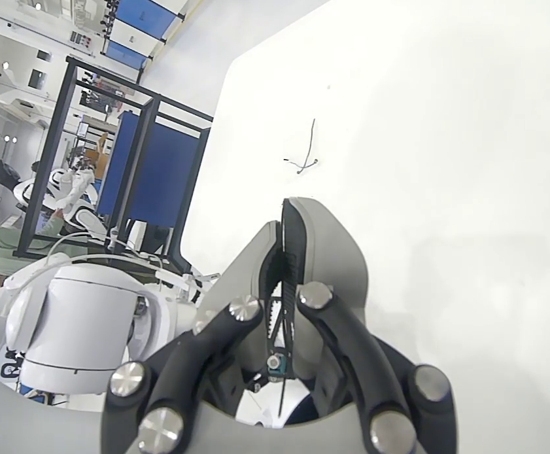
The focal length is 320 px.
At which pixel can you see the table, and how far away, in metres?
(499, 151), 0.285 metres

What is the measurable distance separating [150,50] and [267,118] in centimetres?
547.5

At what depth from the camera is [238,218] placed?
0.649 metres

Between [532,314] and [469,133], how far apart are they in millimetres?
177

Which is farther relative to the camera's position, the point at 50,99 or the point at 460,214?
the point at 50,99

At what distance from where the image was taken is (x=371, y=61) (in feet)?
1.448

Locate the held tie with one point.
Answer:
(281, 398)

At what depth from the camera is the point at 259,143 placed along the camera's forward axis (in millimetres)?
651

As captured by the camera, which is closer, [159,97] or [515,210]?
[515,210]

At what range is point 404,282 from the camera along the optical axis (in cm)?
33.3

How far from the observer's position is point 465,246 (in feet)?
0.961

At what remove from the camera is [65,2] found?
4.857m

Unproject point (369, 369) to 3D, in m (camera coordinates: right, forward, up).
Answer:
(0.022, 0.070, -0.032)

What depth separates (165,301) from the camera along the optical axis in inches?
11.87

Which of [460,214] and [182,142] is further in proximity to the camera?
[182,142]

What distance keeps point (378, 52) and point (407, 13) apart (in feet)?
0.186

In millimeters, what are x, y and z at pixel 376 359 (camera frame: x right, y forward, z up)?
(24, 73, -30)

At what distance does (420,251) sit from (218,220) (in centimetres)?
48.4

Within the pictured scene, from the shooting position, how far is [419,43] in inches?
14.96
